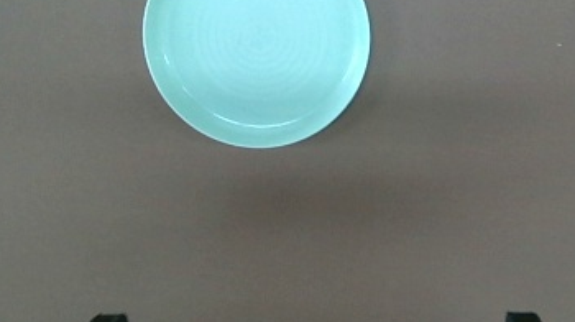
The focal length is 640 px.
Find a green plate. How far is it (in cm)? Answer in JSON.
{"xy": [257, 32], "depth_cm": 53.1}
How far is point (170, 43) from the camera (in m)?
0.527
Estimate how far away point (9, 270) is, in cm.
56.5
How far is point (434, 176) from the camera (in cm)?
56.3
